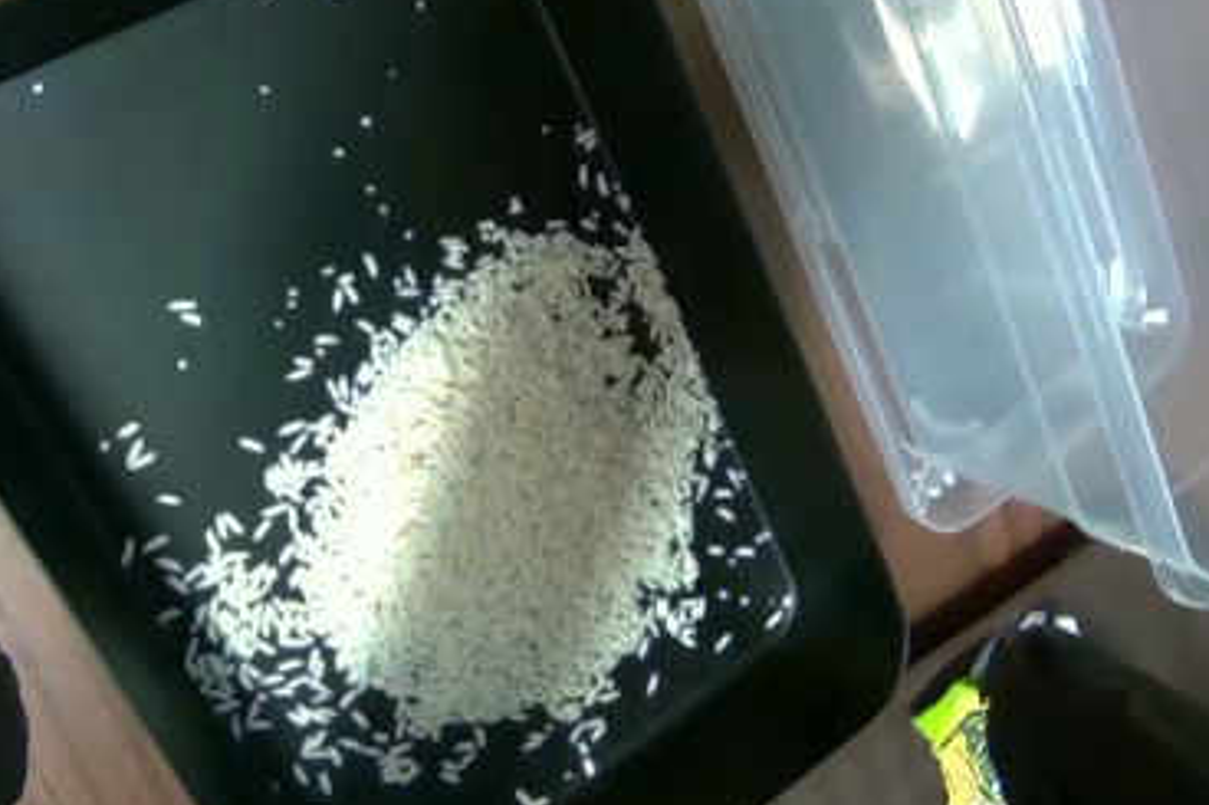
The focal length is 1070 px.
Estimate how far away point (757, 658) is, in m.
0.337
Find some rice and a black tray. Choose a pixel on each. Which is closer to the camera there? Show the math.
Rice: pixel (491, 491), depth ≈ 29.4 cm
Black tray: pixel (133, 182), depth ≈ 25.2 cm
Compare the depths: 25.2 < 29.4
Answer: black tray
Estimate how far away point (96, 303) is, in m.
0.252
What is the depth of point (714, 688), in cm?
33.1
